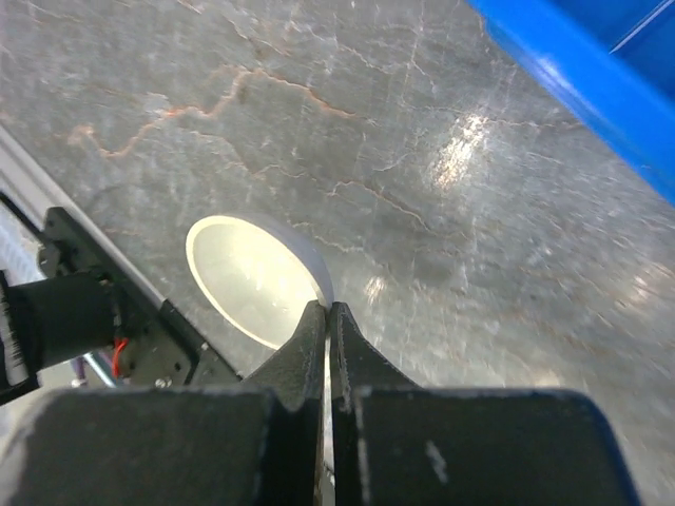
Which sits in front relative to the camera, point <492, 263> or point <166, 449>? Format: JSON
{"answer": "point <166, 449>"}

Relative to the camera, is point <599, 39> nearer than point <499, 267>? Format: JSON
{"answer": true}

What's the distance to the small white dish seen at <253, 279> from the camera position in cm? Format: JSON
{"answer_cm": 16.2}

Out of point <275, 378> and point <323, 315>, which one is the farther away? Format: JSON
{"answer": "point <323, 315>"}

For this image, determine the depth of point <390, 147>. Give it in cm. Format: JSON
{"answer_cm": 20.1}

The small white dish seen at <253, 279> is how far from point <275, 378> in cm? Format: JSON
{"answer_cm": 8.5}

